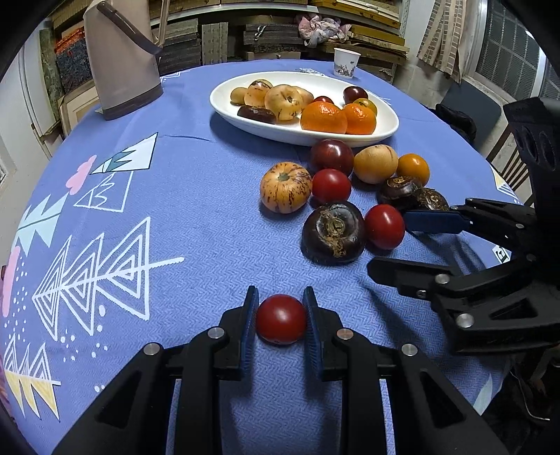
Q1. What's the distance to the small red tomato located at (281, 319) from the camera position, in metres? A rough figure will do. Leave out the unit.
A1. 0.10

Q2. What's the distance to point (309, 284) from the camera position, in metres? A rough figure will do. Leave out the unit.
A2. 0.13

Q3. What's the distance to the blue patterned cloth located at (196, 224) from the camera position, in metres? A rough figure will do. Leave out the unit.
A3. 0.16

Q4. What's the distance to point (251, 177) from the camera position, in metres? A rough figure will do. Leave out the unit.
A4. 0.19

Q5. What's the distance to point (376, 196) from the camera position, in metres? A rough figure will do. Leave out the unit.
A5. 0.18

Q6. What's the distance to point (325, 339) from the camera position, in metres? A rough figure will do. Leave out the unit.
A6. 0.08

